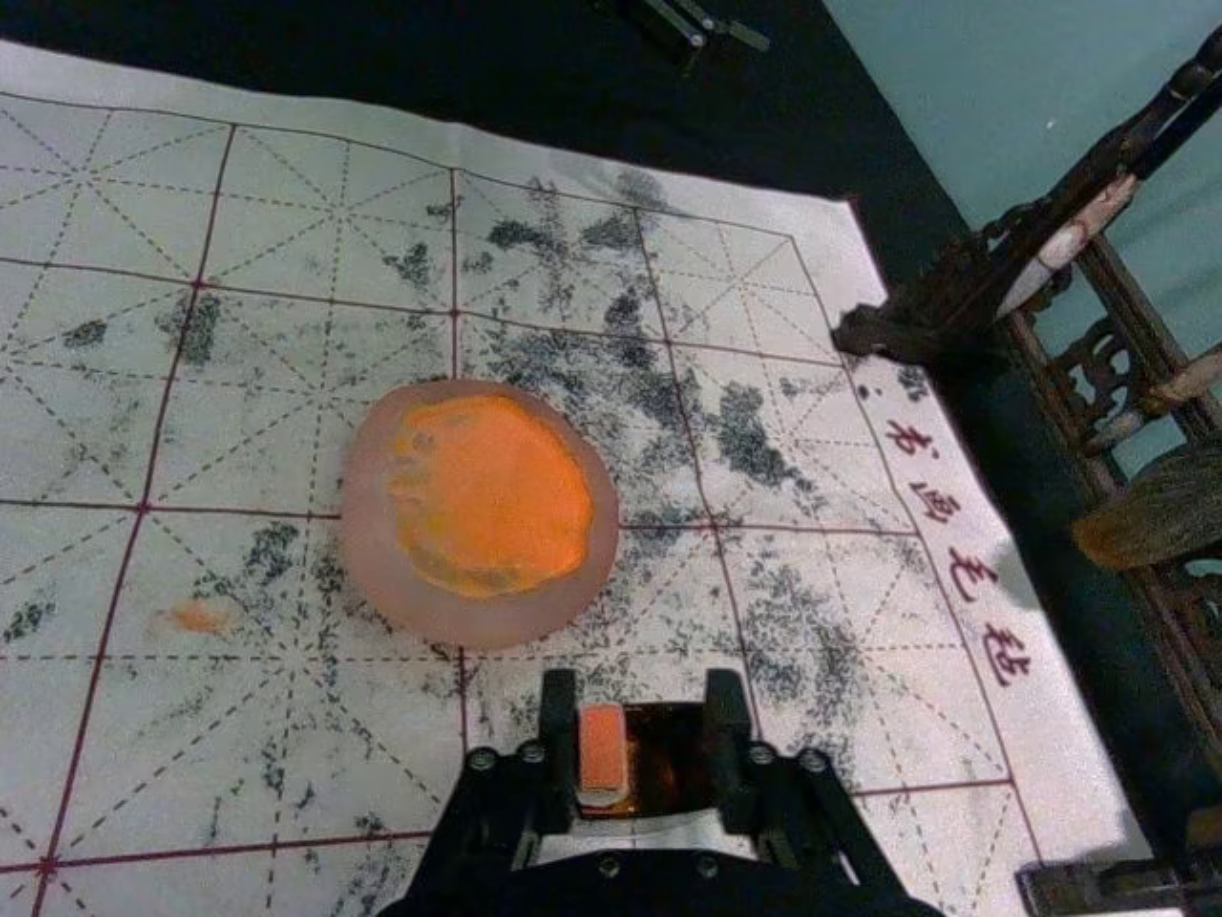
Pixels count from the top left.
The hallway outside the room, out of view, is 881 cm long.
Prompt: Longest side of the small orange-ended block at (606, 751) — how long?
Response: approx. 1.6 centimetres

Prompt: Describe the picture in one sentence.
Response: A black gripper holds a small block with an orange end over a stained white mat with a red grid, near a round pinkish dish of orange material and a dark rack of brushes.

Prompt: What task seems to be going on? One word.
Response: Stamping

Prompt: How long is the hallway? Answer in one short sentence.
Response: The hallway is 881 cm long.

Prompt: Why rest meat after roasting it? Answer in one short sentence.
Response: Resting helps the meat keep its juices when it is sliced.

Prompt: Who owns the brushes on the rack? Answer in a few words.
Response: Can't tell from the photo.

